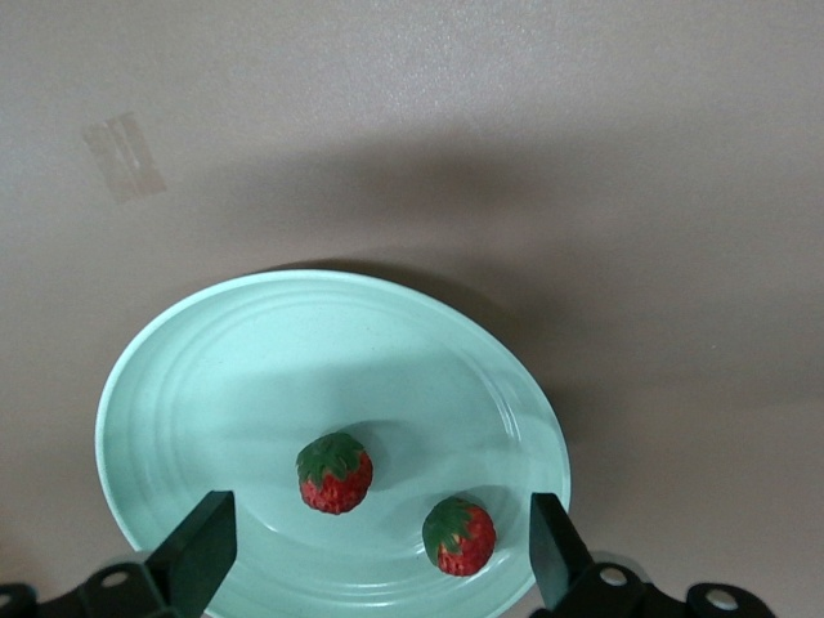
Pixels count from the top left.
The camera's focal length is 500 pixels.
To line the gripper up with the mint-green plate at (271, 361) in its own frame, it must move 3.8 cm up.
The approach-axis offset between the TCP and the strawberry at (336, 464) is 3.7 cm.
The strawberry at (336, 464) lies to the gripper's left.
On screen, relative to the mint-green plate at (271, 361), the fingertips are lower.
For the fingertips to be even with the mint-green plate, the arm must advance 5.1 cm.
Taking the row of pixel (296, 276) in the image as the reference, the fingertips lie below it.
